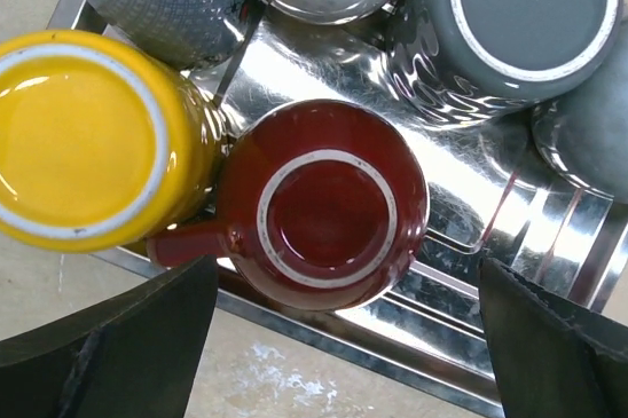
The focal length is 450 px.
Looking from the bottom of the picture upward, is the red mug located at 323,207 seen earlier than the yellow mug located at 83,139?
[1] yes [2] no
[1] yes
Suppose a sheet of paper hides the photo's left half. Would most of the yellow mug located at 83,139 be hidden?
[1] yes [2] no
[1] yes
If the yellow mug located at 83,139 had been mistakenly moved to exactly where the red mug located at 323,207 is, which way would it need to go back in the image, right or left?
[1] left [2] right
[1] left
